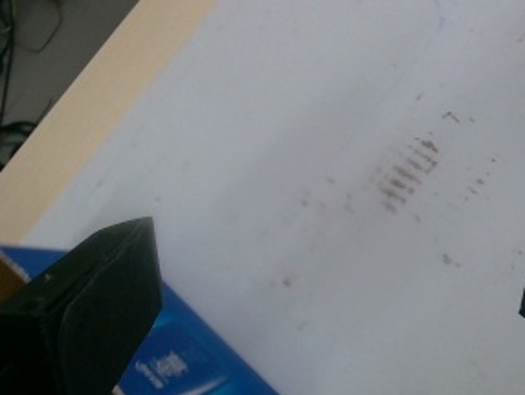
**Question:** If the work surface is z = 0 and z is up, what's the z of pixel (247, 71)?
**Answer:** 0.0 centimeters

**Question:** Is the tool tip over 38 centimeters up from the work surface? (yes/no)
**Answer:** no

